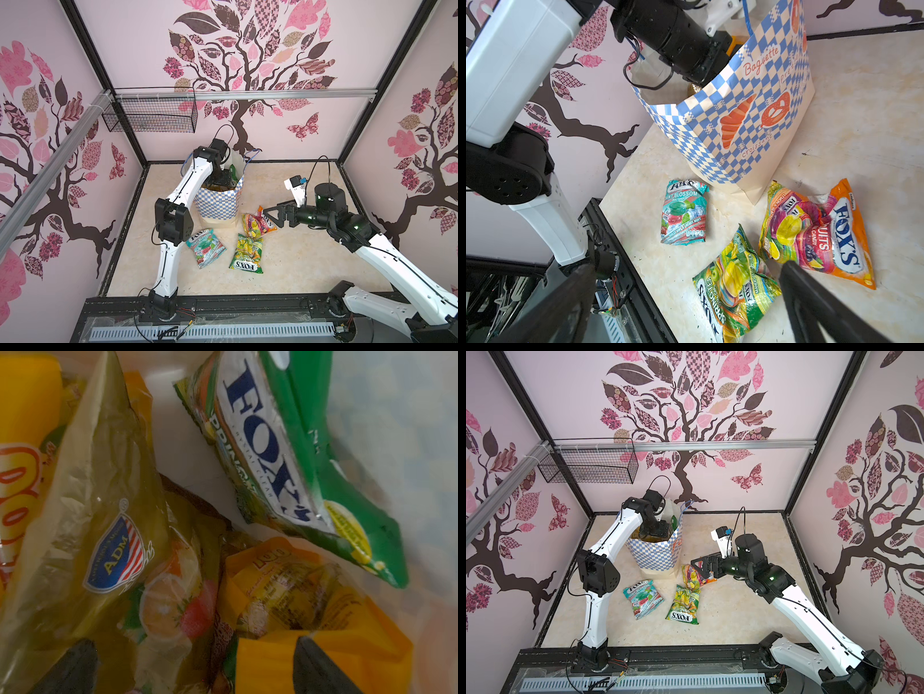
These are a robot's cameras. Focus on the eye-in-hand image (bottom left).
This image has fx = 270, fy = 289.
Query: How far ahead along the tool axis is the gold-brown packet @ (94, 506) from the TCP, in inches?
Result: approximately 1.0 inches
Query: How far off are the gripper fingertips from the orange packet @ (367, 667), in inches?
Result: approximately 2.7 inches
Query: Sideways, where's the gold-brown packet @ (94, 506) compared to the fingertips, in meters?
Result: 0.035 meters to the left
